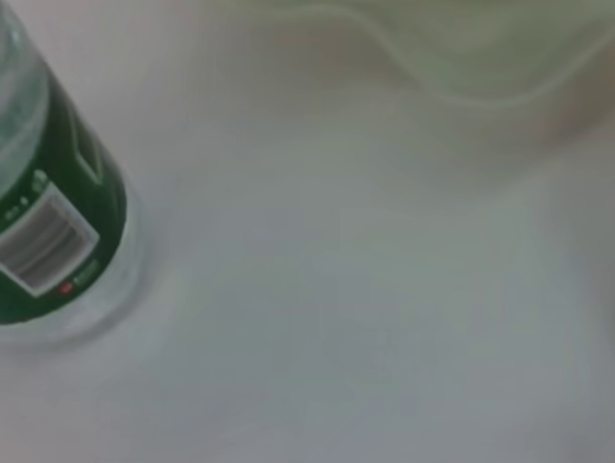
What's the z-distance of the surface at (452, 326) from the camera? No need to be exact.
=> about 249 millimetres
Find the depth of the surface at (408, 248). No need to be exact.
=> about 260 millimetres
Find the real distance, not the image one, between the surface at (348, 350) and the surface at (452, 326). No need to be exact.
=> about 30 millimetres
The surface at (472, 270) is how far from the surface at (408, 248)? No need to be exact.
=> about 19 millimetres
Along the viewing direction, how far away is the surface at (348, 350)? No need to be exact.
=> about 250 millimetres
Measure the surface at (334, 407) to the surface at (171, 149), straight line. No need to be exact.
=> about 93 millimetres
